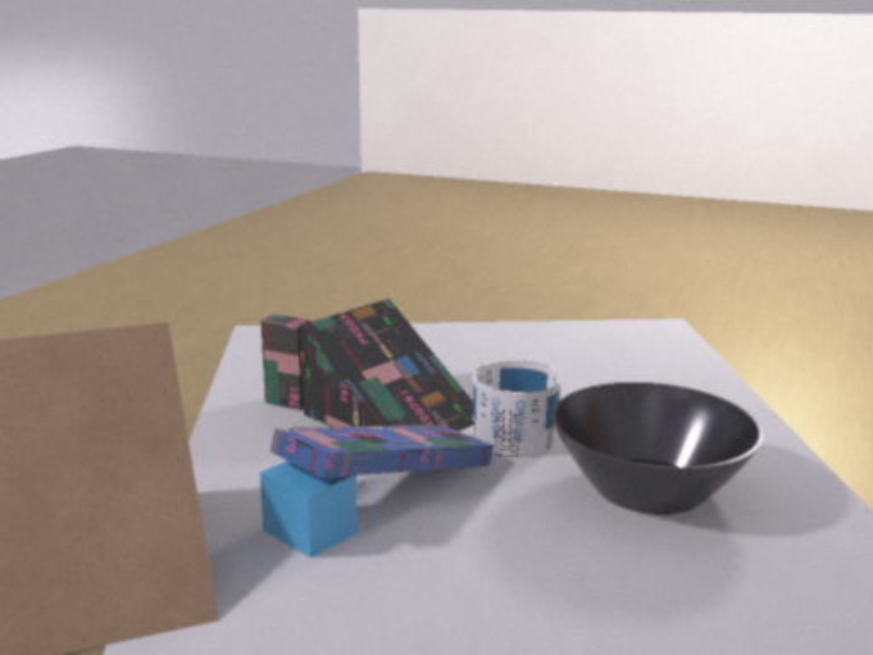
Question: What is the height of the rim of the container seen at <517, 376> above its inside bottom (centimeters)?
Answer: 4.3 cm

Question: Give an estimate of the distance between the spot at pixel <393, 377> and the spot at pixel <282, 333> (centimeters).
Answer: 8.4 cm

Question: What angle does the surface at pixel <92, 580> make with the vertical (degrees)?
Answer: 51 degrees

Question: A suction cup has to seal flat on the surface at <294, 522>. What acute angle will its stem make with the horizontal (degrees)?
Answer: 0 degrees

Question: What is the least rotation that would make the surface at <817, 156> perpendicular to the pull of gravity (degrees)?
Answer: 90 degrees

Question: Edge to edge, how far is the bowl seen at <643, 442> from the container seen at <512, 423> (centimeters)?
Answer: 1.1 cm

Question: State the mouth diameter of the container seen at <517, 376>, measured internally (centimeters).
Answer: 5.5 cm

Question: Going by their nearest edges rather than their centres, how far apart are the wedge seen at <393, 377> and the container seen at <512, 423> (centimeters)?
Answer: 0.8 cm

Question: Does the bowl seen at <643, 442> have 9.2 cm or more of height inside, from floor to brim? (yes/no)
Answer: no

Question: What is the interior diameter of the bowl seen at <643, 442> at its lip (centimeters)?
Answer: 11.8 cm

